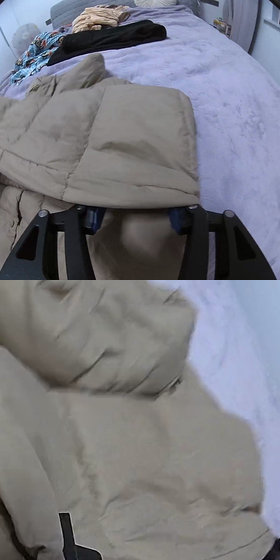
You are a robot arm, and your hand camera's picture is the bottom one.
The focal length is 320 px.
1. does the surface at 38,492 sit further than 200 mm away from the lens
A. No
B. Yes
A.
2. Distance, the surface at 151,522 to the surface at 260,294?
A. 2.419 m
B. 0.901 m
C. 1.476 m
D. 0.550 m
C.
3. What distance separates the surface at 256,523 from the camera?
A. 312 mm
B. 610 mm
A.
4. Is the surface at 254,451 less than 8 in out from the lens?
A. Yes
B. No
B.
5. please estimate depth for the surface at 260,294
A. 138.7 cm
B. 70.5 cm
A.
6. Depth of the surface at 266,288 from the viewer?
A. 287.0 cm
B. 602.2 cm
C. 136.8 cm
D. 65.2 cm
C.
